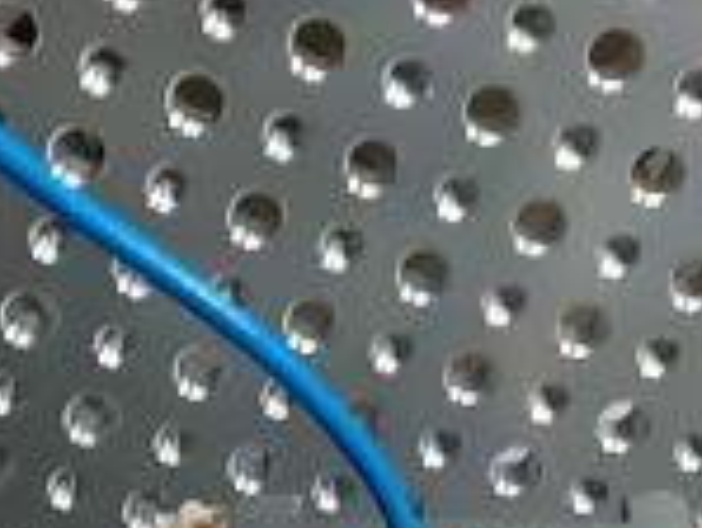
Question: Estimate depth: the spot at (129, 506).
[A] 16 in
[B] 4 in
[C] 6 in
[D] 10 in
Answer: D

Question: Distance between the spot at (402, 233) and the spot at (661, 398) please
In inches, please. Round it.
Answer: 2 in

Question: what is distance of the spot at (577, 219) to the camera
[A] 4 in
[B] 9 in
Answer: B

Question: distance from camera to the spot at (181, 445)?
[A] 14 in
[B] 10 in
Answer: B

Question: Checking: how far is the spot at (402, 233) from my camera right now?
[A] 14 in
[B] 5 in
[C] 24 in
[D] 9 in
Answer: D

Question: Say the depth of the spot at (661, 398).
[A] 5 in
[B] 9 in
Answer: B

